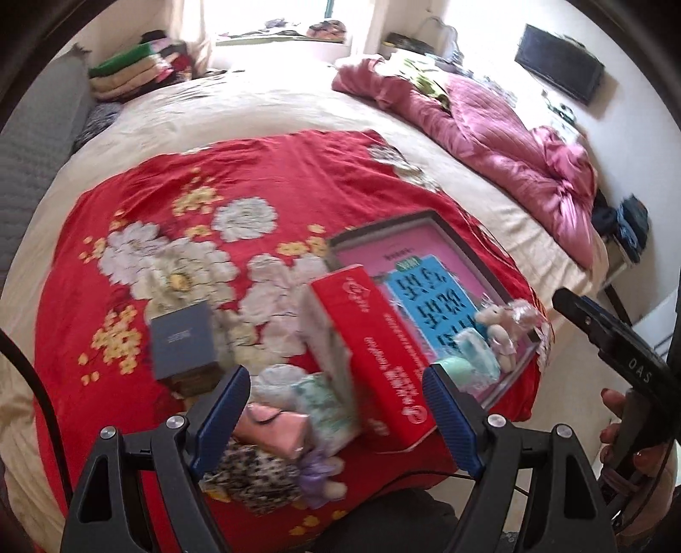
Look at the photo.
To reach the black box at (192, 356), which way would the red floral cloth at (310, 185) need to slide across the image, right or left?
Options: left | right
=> left
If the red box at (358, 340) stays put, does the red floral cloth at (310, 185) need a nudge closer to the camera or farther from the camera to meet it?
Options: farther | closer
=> closer
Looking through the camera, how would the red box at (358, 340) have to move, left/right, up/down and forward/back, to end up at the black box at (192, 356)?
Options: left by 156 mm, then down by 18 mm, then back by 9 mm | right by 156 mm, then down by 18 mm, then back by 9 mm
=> left by 156 mm, then down by 18 mm, then back by 9 mm
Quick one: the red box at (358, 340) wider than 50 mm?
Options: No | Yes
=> Yes
